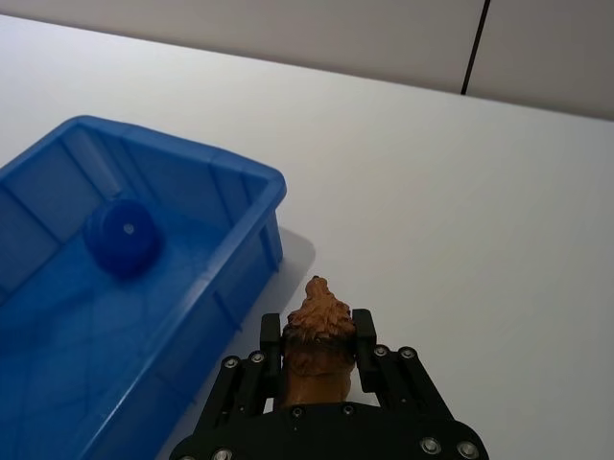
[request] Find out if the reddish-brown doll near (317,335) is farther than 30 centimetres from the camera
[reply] no
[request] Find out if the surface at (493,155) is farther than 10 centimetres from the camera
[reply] yes
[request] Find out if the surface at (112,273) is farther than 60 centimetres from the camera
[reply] no
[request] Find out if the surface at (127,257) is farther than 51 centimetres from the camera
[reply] no
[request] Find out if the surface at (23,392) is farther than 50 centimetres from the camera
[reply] no
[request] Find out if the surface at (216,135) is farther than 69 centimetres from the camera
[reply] no
